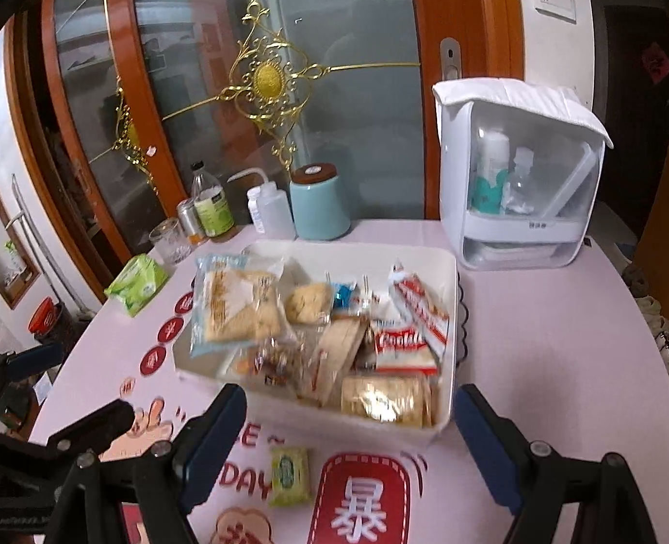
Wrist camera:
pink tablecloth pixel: column 543, row 360
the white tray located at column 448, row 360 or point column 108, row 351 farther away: Point column 108, row 351.
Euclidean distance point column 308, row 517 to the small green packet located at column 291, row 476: 0.046 m.
